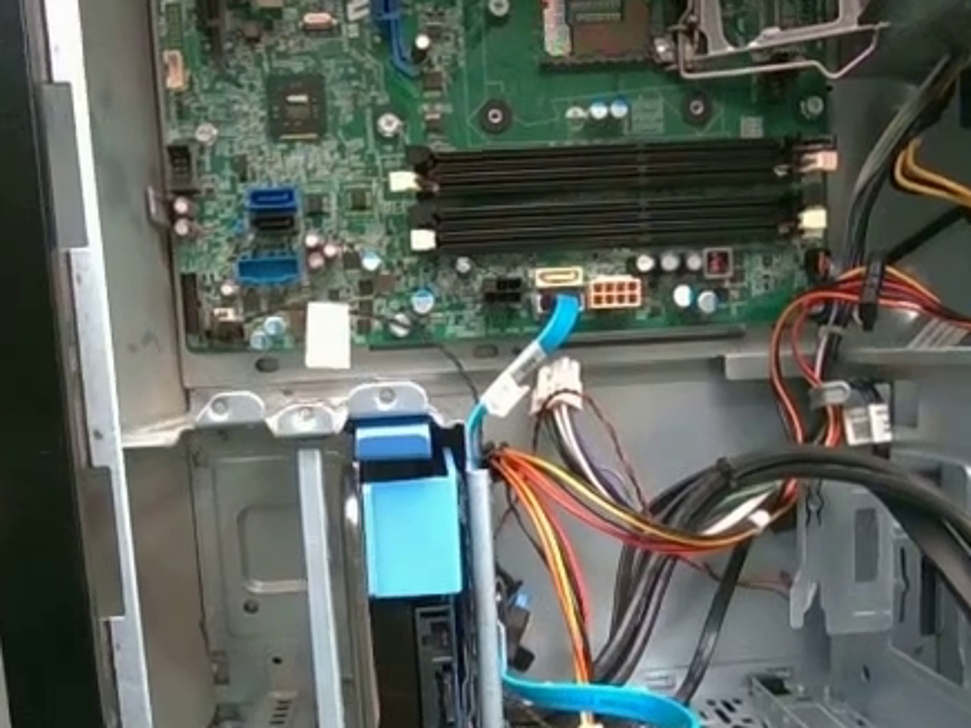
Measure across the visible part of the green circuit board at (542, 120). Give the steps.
Actual size ≈ 24.3 cm
Edge pixels: (166, 134), (824, 111)
Size in pixels = sqrt((824 - 166)^2 + (134 - 111)^2) = 658 px
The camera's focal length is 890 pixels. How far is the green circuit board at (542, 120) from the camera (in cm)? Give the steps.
Distance = focal length * actual size / size in pixels = 890 * 24.3 / 658 = 32.9 cm
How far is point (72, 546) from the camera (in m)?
0.18
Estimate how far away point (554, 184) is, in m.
0.32
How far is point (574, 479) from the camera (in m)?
0.29
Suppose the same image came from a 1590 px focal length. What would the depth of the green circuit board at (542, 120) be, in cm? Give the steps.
Distance = focal length * actual size / size in pixels = 1590 * 24.3 / 658 = 58.7 cm
